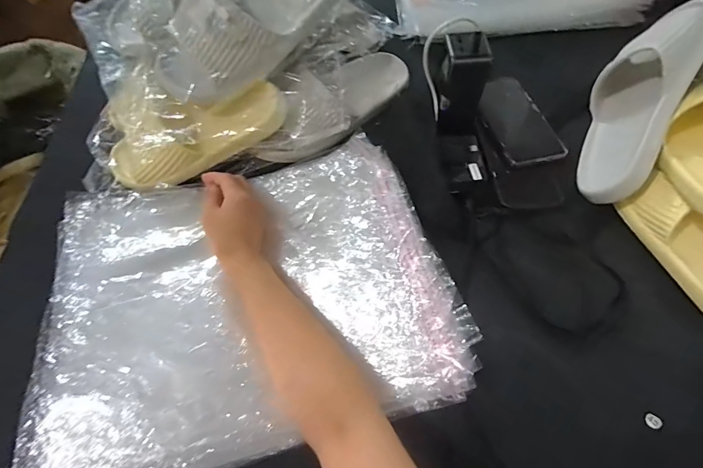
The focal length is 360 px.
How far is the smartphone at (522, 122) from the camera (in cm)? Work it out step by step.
Opposite edges: (488, 81), (545, 163)
True size parallel to the image plane ≈ 13.7 cm
Apparent size = √((545 - 488)² + (163 - 81)²) = 100 px
Distance from the camera = focal length · true size / apparent size = 360 · 13.7 / 100 = 49.3 cm
